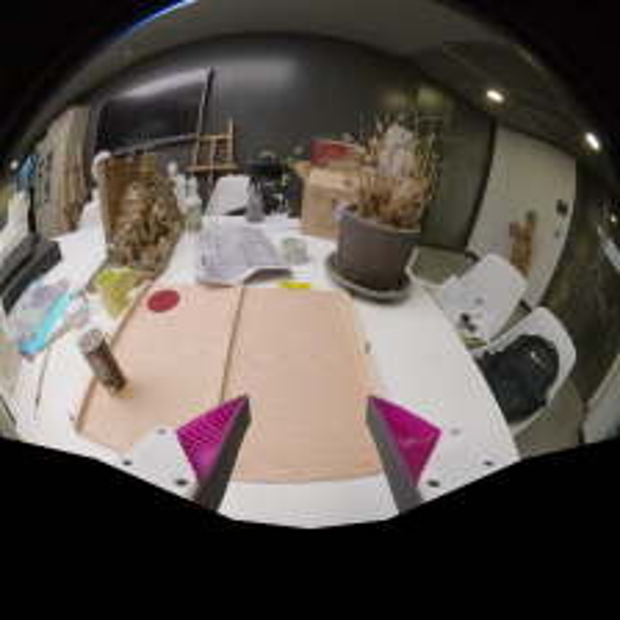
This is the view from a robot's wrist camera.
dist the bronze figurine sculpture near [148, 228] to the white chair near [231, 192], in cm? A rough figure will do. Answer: 119 cm
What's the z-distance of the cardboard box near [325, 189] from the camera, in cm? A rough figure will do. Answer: 82 cm
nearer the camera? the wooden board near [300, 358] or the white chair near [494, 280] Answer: the wooden board
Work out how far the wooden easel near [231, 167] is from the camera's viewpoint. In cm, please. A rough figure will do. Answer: 197 cm
